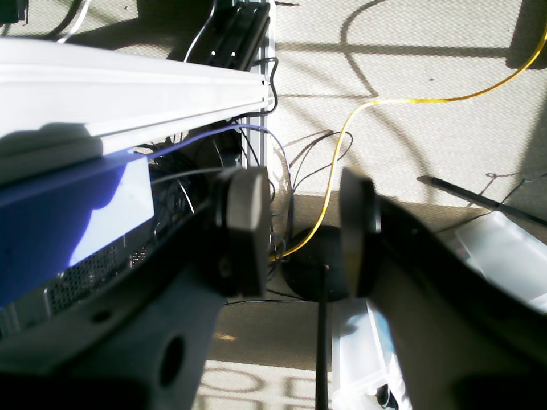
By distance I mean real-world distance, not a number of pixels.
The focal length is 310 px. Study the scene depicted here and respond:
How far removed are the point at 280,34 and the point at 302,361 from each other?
0.917 m

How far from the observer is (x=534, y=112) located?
579mm

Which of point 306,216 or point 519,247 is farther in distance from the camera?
point 306,216

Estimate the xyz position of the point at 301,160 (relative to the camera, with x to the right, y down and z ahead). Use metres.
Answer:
(0.064, -0.100, 0.703)

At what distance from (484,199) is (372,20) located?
0.444 m

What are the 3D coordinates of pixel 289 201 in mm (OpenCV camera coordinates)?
(39, -7, 745)

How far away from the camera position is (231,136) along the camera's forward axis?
668mm

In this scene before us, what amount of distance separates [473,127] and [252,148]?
46.3 centimetres

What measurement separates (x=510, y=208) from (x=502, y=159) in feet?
0.382

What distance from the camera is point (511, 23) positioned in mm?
535

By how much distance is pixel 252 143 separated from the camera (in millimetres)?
680

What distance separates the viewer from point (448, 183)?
659 millimetres

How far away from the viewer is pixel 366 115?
640 mm

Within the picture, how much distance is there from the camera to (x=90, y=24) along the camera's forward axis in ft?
2.217

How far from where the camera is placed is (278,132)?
69.0 cm

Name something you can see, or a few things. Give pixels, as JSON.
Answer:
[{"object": "yellow cable", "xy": [390, 101]}]
